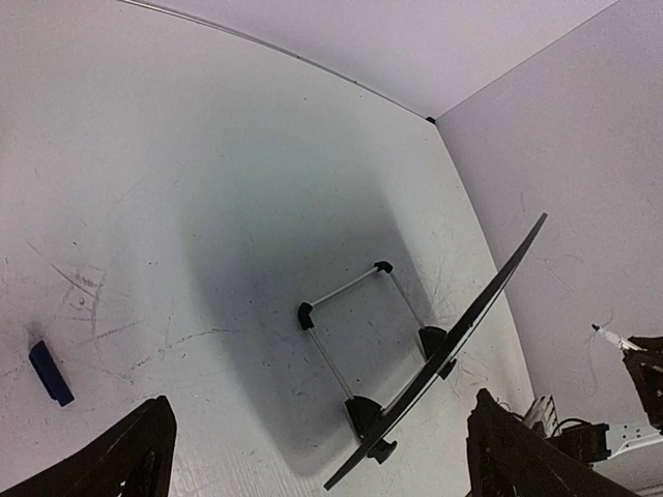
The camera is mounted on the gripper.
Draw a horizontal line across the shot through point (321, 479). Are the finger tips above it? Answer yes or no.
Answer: yes
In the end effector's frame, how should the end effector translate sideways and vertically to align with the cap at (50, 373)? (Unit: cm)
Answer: 17.2 left, 5.8 down
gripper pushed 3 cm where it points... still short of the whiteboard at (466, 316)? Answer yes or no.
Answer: yes
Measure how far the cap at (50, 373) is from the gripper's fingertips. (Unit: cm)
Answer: 18.8
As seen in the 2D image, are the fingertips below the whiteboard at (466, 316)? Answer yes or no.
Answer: yes
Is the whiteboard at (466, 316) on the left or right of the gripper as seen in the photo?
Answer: right
